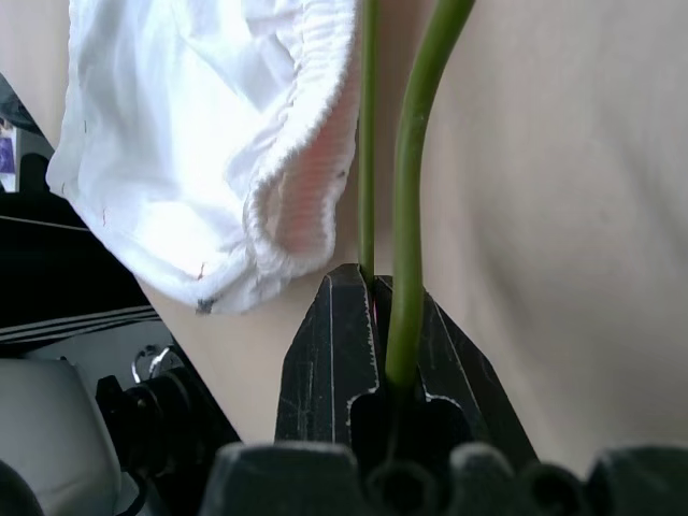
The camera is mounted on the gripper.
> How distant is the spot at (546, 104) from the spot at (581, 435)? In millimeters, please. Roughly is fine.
82 millimetres
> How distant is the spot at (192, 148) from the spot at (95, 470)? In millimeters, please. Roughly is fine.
230 millimetres
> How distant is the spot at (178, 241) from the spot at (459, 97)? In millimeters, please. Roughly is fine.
136 millimetres
